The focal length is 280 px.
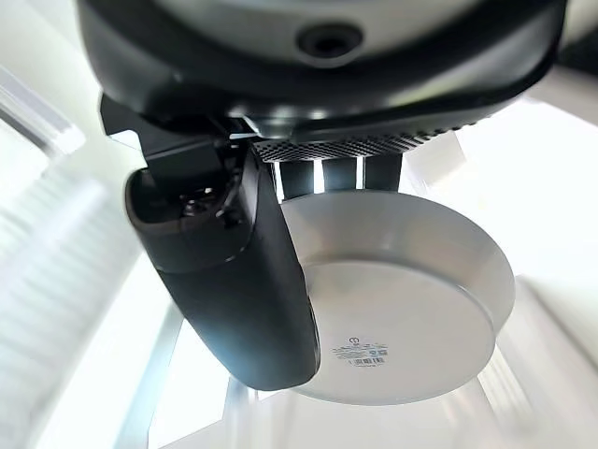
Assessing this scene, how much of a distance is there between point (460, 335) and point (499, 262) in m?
0.040

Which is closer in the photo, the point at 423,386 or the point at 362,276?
the point at 362,276

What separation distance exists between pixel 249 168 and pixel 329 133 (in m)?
0.018

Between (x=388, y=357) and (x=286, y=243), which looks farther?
(x=388, y=357)

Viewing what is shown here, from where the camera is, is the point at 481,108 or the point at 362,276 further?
the point at 362,276

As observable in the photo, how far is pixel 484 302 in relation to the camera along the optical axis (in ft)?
0.432

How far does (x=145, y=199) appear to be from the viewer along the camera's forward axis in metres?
0.058

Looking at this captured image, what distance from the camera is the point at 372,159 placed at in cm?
11.9

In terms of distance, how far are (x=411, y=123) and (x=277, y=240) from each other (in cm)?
3.8

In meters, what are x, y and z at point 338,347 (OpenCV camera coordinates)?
(0.023, 0.062, 0.155)

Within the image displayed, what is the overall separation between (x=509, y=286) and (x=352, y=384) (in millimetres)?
106

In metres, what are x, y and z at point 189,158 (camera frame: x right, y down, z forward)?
(-0.021, -0.015, 0.054)

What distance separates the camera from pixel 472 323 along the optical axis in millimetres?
134

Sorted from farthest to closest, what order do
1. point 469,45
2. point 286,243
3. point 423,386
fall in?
1. point 423,386
2. point 286,243
3. point 469,45

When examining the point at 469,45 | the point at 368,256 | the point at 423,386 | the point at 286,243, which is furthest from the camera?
the point at 423,386

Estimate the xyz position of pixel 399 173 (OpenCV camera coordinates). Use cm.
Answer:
(4.5, -2.7, 12.5)

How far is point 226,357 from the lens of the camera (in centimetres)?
7.8

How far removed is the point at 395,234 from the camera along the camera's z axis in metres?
0.120

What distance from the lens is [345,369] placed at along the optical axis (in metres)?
0.168

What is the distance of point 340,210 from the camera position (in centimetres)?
12.4

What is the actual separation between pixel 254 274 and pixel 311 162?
0.073 metres

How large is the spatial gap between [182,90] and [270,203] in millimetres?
30

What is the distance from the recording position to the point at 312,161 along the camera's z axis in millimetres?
119
